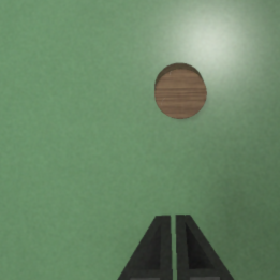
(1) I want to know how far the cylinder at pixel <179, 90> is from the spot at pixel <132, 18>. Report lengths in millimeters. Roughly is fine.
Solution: approximately 60 mm
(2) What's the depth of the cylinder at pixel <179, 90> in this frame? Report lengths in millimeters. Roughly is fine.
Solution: approximately 294 mm
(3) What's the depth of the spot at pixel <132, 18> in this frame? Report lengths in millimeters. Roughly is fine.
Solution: approximately 296 mm
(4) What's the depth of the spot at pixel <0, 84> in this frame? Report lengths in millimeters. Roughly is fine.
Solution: approximately 318 mm
